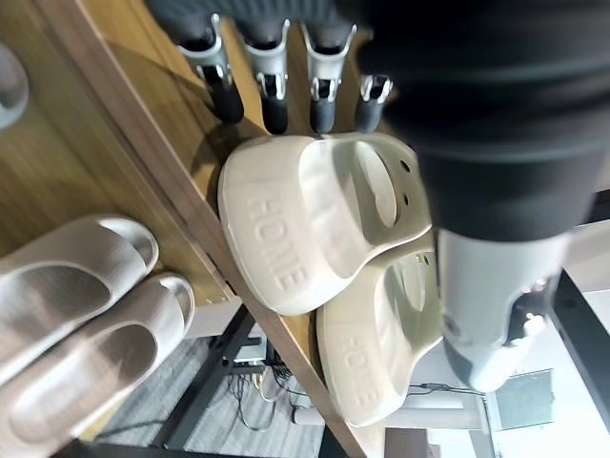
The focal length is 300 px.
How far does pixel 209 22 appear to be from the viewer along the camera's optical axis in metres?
0.09

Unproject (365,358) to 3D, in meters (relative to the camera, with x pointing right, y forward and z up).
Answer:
(0.033, 0.181, -0.068)

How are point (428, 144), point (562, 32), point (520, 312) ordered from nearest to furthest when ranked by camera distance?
1. point (562, 32)
2. point (428, 144)
3. point (520, 312)

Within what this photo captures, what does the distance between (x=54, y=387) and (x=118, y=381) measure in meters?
0.06

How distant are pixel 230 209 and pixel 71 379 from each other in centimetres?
33.5

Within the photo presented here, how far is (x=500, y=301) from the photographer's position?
8.8 cm

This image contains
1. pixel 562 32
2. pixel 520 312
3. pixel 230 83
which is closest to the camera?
pixel 562 32

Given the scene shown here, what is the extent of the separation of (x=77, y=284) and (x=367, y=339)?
33.7 cm

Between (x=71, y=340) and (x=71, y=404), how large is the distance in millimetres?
67

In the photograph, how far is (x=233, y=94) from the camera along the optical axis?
135 millimetres

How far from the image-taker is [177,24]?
8.5 cm

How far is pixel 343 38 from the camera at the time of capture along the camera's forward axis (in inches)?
4.20

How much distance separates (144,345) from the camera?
0.37 meters

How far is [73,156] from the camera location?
391 millimetres

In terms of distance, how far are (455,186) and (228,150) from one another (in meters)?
0.12

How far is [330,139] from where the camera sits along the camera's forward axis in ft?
0.55

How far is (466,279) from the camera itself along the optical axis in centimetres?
8.8

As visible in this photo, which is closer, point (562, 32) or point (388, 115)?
point (562, 32)

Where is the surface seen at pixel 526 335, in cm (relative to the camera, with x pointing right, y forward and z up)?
(7.0, 9.7, -2.9)

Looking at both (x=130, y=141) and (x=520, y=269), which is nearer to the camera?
(x=520, y=269)

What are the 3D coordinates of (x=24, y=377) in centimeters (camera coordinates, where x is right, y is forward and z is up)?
(-28.8, 29.7, -13.1)

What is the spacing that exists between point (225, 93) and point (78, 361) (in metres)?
0.36

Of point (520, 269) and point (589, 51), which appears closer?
point (589, 51)
